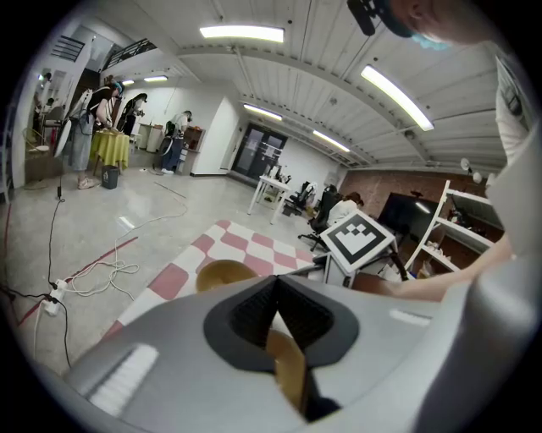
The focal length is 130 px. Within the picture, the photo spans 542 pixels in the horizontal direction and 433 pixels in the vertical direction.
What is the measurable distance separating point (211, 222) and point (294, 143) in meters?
4.47

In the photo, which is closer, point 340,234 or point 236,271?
point 340,234

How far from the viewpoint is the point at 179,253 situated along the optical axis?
0.95 metres

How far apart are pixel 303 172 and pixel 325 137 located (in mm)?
1785

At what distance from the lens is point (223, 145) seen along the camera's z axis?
3.84 m

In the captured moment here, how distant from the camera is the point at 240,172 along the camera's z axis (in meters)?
5.07

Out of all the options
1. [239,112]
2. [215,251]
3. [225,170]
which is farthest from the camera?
[225,170]

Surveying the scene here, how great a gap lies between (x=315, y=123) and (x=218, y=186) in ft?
11.16

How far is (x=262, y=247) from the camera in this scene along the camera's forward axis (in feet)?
1.36

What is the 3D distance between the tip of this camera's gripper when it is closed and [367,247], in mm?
92

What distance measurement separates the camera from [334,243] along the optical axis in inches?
5.48

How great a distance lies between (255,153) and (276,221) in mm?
3406

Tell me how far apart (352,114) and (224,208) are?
11.077 feet

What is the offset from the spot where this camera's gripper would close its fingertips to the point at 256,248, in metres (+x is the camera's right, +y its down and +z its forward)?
(-0.063, 0.051, 0.285)

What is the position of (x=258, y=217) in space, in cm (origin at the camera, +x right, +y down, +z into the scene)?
(-29.7, 4.8, 252.5)

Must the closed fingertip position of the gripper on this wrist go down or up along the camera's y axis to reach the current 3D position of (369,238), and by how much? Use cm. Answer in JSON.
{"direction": "up", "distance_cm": 2.8}

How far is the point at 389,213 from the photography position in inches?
80.55

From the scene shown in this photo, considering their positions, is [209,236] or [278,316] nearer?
[278,316]

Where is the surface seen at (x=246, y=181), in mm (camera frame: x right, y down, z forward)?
(-1111, -1421, 5134)

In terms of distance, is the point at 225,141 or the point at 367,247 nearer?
the point at 367,247

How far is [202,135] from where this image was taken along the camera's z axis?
2.77 meters

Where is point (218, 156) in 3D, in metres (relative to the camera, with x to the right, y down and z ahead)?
(-1.870, -1.980, 3.870)

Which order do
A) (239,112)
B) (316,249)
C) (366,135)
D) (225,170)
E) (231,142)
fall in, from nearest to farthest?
(316,249), (366,135), (239,112), (231,142), (225,170)

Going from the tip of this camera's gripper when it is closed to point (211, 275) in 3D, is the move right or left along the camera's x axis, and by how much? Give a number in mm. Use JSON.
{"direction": "left", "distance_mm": 120}

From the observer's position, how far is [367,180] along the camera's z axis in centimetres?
360.5

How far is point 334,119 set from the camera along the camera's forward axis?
8.703 feet

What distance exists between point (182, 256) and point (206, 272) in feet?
0.30
